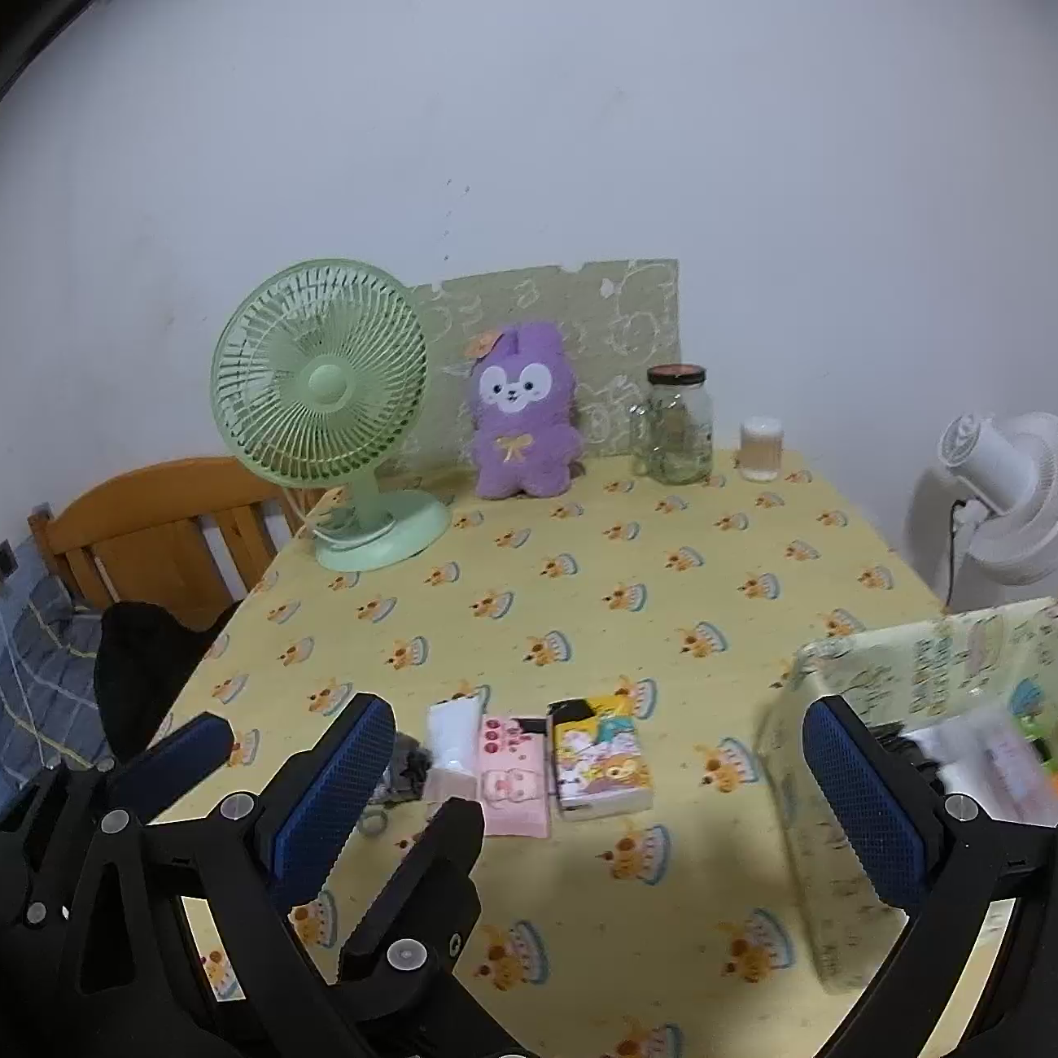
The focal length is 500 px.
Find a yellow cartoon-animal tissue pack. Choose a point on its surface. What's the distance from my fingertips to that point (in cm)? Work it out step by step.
Where the fingertips would meet: pixel (601, 696), depth ≈ 12.9 cm
Yellow cartoon-animal tissue pack: pixel (603, 776), depth ≈ 25.6 cm
Forward = object depth - fingertip depth = 25.6 - 12.9 = 12.7 cm
Right of the fingertips ≈ 0.2 cm
Down from the fingertips ≈ 8.3 cm
Total distance = √(forward² + right² + down²) = √(12.7² + 0.2² + 8.3²) = 15.2 cm
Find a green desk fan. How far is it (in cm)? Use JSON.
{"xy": [318, 365], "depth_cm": 35.8}
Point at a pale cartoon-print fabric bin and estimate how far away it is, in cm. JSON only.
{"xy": [852, 924], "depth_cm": 13.6}
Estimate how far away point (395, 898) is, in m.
0.07
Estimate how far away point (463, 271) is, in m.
0.57
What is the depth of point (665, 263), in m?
0.58
